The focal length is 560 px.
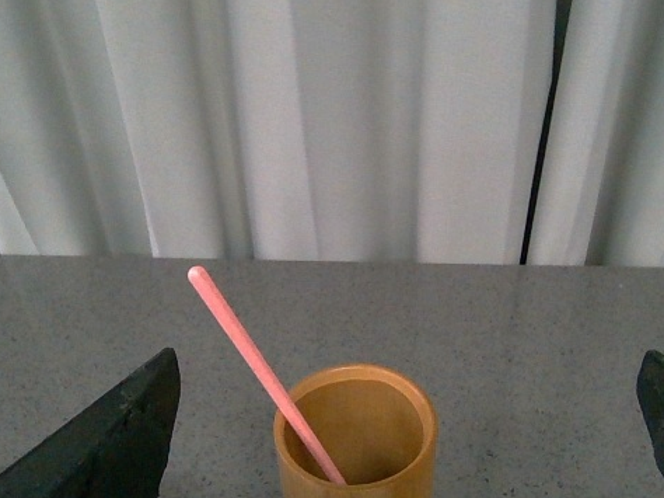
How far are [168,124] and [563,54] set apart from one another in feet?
1.33

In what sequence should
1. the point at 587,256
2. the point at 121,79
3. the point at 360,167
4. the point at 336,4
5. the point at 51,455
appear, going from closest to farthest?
the point at 51,455
the point at 336,4
the point at 121,79
the point at 360,167
the point at 587,256

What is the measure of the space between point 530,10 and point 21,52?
0.50 meters

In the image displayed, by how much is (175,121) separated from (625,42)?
44.8 centimetres

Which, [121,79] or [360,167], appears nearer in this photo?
[121,79]

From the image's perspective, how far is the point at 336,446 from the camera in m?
0.33

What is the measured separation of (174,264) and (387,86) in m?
0.32

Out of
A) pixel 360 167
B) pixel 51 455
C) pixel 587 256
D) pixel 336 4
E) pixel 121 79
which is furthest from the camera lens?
pixel 587 256

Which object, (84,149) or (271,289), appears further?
(84,149)

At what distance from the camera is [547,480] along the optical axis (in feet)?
1.28

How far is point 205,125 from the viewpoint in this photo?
607 millimetres

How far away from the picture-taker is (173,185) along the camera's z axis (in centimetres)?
62.4

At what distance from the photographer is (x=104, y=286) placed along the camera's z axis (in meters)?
0.63

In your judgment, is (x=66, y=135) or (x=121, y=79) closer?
(x=121, y=79)

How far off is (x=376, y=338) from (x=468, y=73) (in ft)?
0.88

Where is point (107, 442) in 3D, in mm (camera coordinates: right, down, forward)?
(-31, 26, 77)

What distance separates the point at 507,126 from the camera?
54.7 cm

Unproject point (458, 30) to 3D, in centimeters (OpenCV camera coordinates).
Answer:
(11.7, -20.1, 50.5)

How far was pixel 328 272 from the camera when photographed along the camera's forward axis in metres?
0.64

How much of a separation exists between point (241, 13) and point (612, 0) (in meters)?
0.34

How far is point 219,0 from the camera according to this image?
0.55m

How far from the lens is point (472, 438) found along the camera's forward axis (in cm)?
42.7

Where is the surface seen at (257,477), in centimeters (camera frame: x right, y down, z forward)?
(-5.4, 16.4, 40.4)
